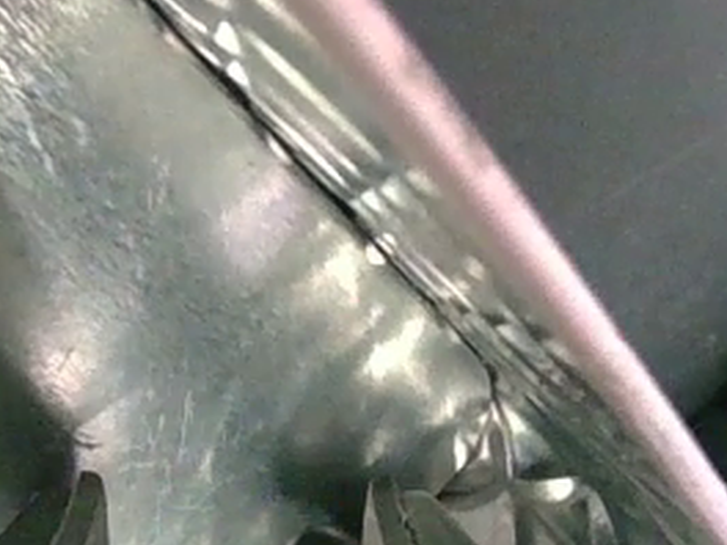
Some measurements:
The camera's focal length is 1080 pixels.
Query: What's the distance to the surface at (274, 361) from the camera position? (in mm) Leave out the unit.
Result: 103
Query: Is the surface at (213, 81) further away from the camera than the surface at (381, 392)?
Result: nope
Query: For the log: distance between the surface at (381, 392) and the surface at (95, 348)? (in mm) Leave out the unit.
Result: 33
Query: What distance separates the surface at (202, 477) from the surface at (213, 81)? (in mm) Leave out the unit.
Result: 42
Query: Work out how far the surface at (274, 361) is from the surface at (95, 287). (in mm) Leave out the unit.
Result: 21
